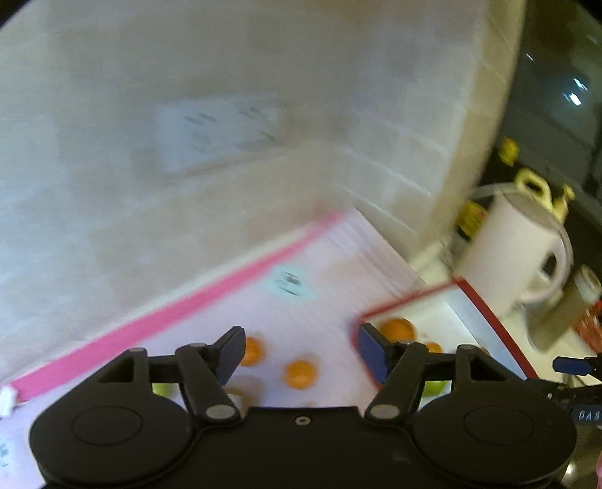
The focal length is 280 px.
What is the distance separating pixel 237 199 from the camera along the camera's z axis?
0.38 metres

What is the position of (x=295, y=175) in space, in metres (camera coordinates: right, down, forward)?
(-0.012, -0.141, 0.436)

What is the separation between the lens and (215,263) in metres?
0.42

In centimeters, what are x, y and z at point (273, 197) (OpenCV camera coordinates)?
(-4.6, -10.5, 43.3)

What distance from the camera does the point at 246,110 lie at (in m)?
0.30

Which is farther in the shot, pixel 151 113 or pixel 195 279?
pixel 195 279

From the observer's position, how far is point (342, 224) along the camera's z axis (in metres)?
0.49

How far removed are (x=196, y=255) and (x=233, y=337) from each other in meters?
0.30

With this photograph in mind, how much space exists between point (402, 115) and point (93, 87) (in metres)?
0.40

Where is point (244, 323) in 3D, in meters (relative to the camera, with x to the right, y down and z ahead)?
(-0.083, 0.085, 0.390)

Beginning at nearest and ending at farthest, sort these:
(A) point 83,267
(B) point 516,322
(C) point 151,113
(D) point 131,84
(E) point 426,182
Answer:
(D) point 131,84, (C) point 151,113, (A) point 83,267, (E) point 426,182, (B) point 516,322

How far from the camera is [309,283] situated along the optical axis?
44.7cm

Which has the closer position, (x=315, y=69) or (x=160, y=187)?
(x=160, y=187)

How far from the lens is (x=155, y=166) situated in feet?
0.88

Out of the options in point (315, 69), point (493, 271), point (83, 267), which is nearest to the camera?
point (83, 267)

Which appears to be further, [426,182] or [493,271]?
[493,271]

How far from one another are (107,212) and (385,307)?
0.37 m

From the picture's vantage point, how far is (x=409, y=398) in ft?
0.21

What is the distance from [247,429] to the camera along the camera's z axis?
0.179 feet

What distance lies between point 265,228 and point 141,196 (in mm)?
224

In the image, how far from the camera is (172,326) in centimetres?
36.4

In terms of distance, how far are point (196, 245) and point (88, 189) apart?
0.592 feet

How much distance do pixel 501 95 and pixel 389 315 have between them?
1.533 ft
